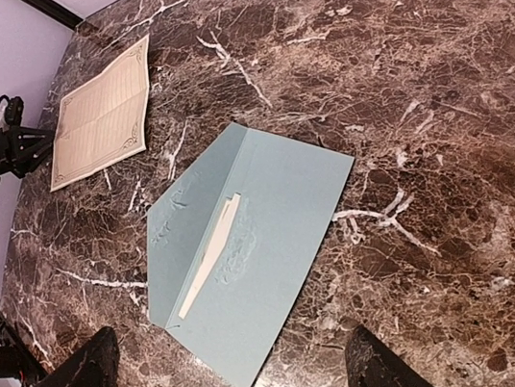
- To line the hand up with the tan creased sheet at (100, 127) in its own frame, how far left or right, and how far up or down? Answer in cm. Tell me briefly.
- Move 20.2 centimeters left and 4.6 centimeters down.
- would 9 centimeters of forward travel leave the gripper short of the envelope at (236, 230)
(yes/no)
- yes
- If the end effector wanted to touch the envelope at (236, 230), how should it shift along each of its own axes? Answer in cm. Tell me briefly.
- Shift 0.4 centimeters right, 8.0 centimeters down and 18.1 centimeters forward.
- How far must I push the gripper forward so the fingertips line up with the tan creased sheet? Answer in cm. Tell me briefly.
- Close to 39.9 centimeters.
